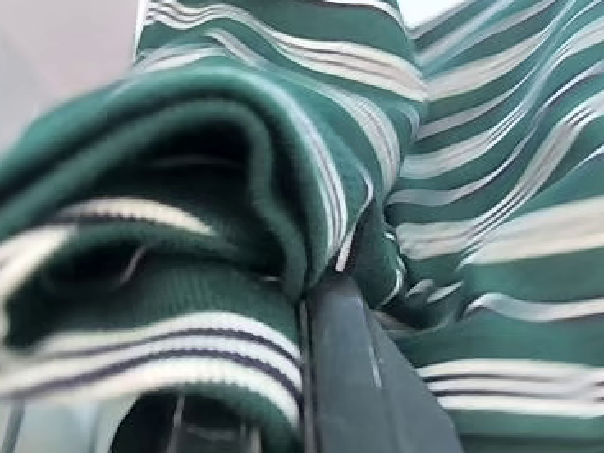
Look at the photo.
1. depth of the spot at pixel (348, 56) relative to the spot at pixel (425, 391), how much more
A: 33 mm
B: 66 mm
B
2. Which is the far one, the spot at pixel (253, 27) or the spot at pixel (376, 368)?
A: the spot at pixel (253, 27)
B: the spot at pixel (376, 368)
A
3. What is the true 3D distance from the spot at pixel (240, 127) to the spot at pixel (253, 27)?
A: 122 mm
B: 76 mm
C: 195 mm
B
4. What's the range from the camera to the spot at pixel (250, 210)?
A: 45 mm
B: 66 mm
B
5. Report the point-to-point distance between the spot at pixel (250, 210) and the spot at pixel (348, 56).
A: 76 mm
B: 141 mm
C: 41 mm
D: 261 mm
A
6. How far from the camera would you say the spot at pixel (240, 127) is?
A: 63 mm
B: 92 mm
A
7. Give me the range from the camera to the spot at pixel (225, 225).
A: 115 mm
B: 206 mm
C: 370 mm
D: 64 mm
D
